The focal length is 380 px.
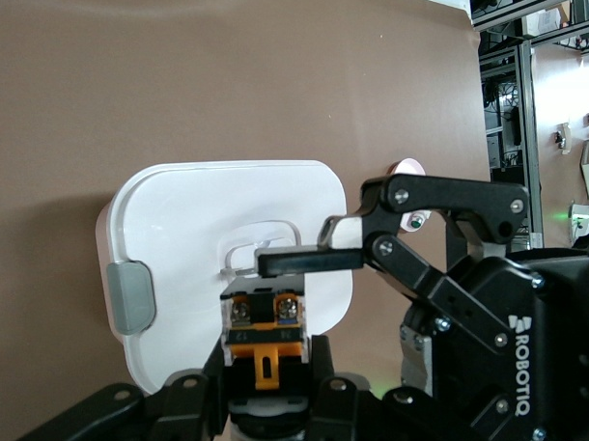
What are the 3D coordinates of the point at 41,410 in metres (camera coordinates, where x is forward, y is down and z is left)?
(0.414, 0.213, 0.284)

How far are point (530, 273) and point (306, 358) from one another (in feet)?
0.301

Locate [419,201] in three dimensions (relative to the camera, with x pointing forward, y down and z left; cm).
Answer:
(14.1, -0.7, -4.7)

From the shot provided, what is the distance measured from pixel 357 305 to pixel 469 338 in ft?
2.281

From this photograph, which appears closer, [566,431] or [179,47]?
[566,431]

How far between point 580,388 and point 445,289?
0.061 m

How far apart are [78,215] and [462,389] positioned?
448 millimetres

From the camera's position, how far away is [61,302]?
0.429 metres

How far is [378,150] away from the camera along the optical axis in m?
0.870

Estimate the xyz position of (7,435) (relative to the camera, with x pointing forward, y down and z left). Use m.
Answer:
(0.394, 0.229, 0.305)

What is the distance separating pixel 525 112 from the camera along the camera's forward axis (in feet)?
5.689

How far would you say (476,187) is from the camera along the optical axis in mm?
142

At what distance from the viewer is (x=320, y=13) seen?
2.420 feet

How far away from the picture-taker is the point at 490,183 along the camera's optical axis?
0.471ft

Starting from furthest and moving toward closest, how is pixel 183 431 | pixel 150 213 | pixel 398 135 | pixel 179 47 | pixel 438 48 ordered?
pixel 438 48
pixel 398 135
pixel 179 47
pixel 150 213
pixel 183 431

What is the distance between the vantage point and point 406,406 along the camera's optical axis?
0.103 metres

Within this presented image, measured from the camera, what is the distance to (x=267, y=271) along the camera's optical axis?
0.143 metres

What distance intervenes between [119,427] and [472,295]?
0.124m

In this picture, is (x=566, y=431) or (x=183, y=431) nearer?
(x=183, y=431)

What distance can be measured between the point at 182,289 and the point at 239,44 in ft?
1.395

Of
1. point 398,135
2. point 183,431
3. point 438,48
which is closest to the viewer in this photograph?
point 183,431

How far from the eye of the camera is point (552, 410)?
0.444 feet

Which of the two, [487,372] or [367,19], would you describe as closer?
[487,372]
